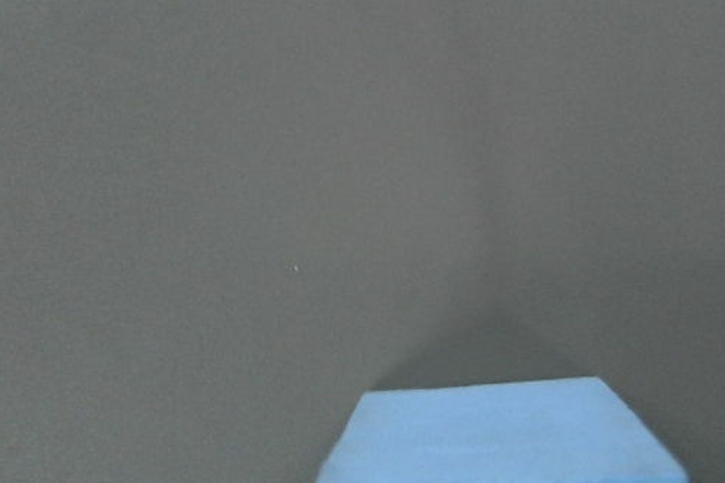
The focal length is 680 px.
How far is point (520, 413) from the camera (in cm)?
15.0
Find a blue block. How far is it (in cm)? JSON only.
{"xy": [521, 470], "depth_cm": 11.8}
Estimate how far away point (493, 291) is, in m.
0.17
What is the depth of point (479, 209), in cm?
17.4
